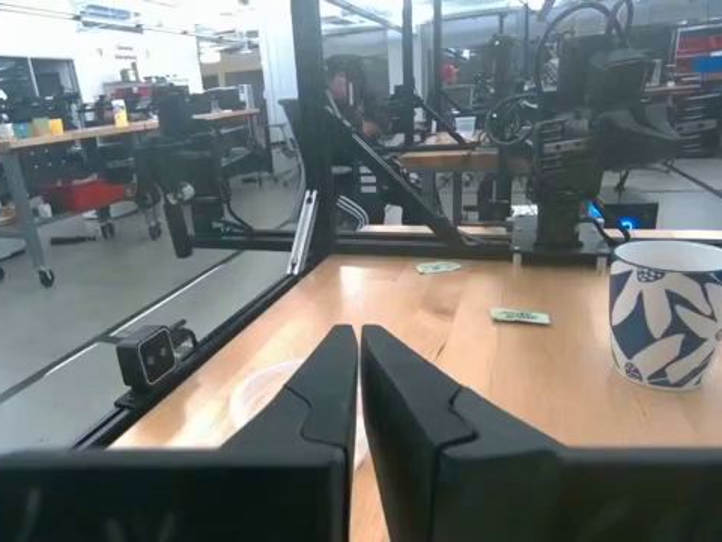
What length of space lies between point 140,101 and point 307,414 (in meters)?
5.025

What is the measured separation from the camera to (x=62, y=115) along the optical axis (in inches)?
142.97

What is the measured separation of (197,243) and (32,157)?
3.535 meters

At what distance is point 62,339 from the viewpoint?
2.400 m

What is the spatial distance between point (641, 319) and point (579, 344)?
0.327 feet

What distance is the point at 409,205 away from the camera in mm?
773

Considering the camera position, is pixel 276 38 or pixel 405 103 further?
pixel 276 38

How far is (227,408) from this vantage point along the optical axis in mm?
416

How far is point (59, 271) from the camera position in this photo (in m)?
3.509

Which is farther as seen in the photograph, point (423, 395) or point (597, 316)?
point (597, 316)

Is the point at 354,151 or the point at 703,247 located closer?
the point at 703,247

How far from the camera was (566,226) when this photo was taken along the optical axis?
70.9 cm

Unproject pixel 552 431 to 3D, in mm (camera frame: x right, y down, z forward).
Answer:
(142, 119, 375)

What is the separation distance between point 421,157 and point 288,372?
1815 mm

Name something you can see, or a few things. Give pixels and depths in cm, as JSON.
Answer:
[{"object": "mug", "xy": [671, 315], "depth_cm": 39.1}]

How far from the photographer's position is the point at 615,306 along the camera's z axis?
427mm

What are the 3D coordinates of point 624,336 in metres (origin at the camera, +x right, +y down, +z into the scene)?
(0.218, 0.054, 0.425)

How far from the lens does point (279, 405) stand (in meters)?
0.067
